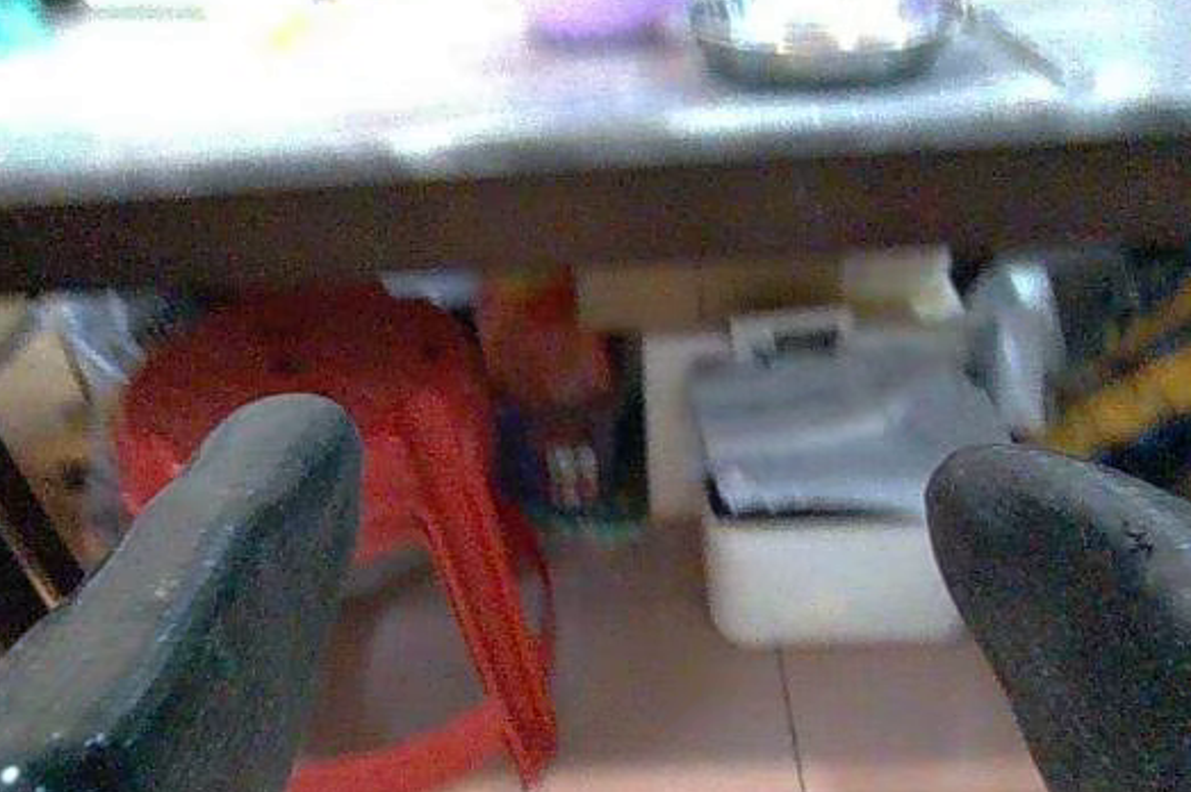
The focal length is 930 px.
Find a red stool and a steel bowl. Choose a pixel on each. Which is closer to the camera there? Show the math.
Red stool: at (413, 415), depth ≈ 70.4 cm
Steel bowl: at (868, 19), depth ≈ 53.0 cm
Comparison: 53.0 < 70.4
Answer: steel bowl
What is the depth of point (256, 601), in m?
0.072
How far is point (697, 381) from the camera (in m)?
1.005
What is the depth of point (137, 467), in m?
0.680
